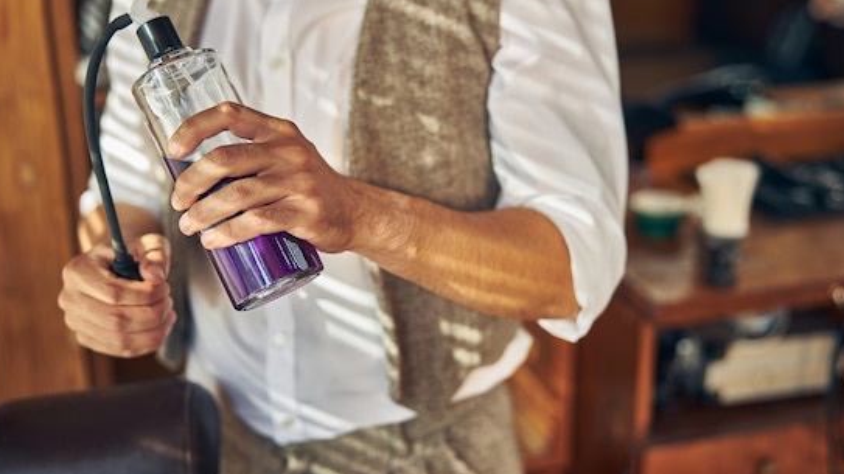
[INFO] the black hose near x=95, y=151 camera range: 116 cm
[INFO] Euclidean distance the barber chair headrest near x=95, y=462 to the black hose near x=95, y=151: 24 cm
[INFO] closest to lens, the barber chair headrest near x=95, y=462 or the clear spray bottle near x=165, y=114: the clear spray bottle
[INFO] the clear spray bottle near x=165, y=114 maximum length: 20 cm
